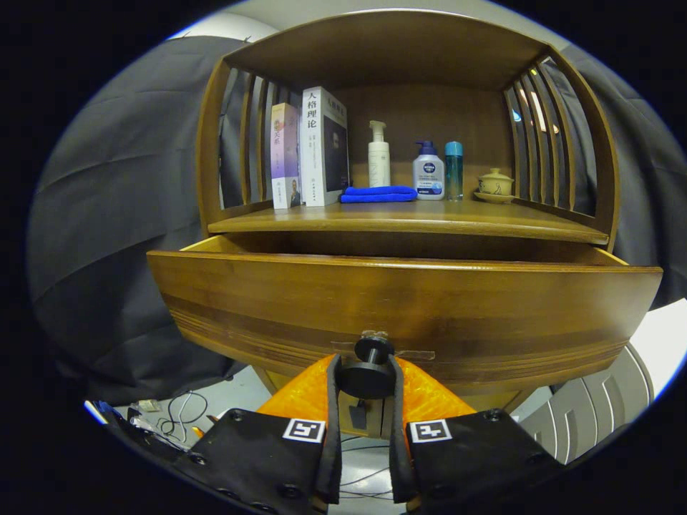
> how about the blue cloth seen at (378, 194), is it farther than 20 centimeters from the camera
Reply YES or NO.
YES
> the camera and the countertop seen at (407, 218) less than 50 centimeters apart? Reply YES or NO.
YES
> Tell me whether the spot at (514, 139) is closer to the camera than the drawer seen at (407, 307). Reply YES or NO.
NO
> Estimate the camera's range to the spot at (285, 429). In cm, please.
5.7 centimeters
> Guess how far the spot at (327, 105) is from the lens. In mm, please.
348 millimeters
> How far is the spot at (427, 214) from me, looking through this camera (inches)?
9.7 inches
